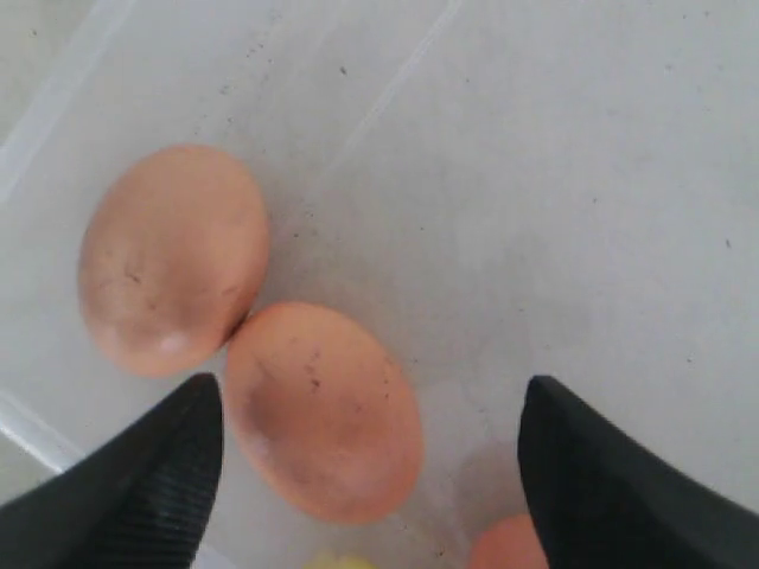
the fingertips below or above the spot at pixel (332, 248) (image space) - below
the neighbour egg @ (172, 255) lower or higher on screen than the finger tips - higher
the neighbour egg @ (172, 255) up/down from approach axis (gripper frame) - 1.1 in up
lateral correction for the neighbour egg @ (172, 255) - left
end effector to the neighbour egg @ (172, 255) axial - 0.8 in
